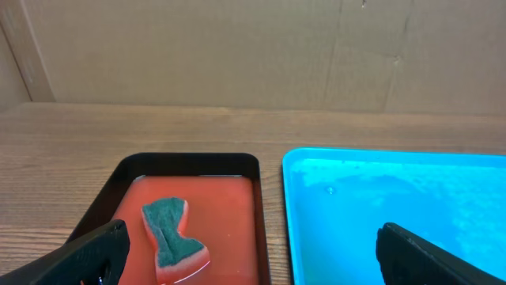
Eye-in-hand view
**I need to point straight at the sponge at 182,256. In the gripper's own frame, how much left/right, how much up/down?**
Left: 2.6 inches, then down: 5.0 inches.

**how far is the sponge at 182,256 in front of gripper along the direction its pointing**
3.8 inches.

